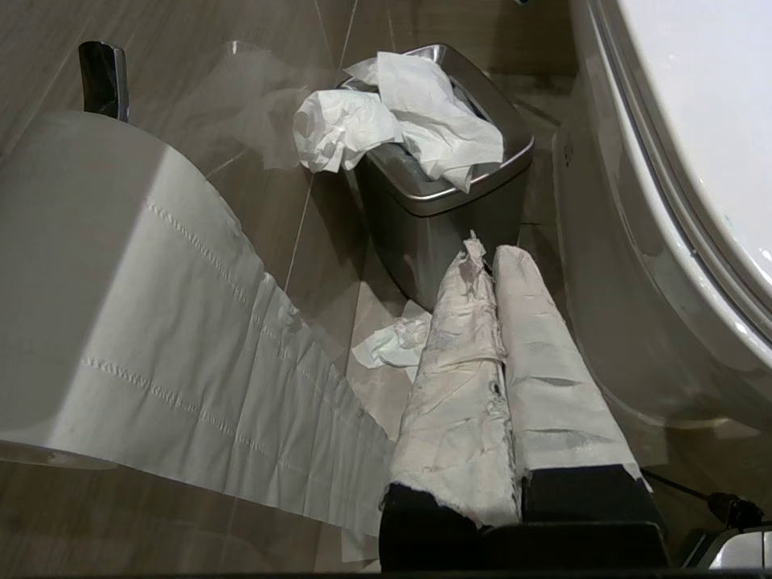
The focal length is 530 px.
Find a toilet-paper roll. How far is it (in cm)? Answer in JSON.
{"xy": [122, 351], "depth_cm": 15.4}
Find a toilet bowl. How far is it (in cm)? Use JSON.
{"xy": [755, 141], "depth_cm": 36.2}
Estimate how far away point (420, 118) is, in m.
0.603
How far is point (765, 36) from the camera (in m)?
0.405
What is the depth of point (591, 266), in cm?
74.2
